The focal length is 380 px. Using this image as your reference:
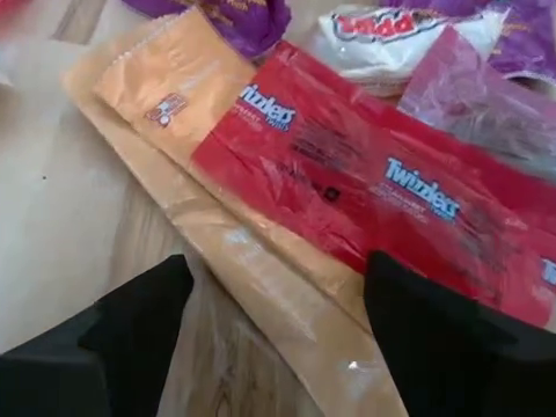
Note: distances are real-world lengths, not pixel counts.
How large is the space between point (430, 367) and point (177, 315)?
60 mm

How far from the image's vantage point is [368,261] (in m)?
0.11

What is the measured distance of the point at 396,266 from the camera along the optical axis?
99mm

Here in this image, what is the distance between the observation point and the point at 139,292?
7.7 centimetres

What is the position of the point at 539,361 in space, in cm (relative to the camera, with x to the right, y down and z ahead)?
(3.6, 2.1, 5.6)

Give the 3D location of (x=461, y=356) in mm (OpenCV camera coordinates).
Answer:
(32, 26, 70)

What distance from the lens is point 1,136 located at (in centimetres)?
12.0

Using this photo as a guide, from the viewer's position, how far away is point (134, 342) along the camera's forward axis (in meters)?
0.07

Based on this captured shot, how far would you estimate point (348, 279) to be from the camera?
4.52 inches

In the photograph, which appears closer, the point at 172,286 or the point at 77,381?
the point at 77,381

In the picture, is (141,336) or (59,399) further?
(141,336)

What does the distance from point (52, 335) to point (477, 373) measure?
72mm

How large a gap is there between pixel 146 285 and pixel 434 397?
0.209ft

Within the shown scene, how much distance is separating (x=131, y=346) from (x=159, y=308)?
15 mm

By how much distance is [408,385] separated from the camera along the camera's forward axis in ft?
0.28

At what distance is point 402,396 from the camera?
89mm

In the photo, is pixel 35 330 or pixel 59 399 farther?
pixel 35 330
